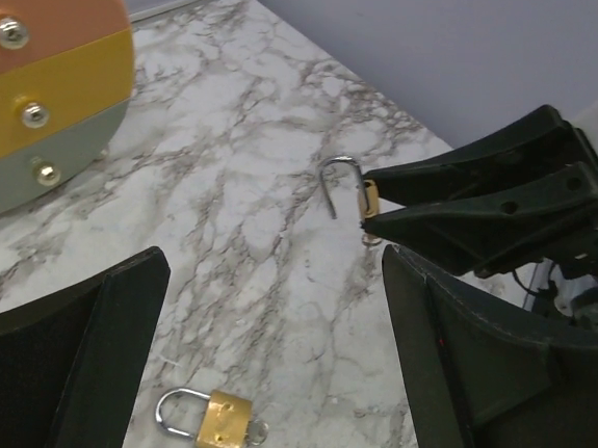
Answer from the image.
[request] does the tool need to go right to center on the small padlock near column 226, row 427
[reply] no
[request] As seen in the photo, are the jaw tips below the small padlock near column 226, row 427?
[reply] no
